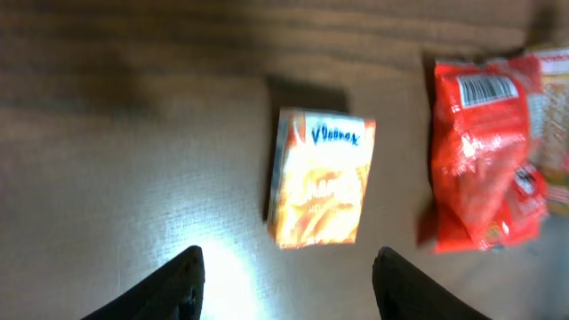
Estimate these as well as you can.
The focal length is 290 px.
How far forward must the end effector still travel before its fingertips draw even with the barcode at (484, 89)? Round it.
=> 5 inches
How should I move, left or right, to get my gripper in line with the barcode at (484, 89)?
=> right
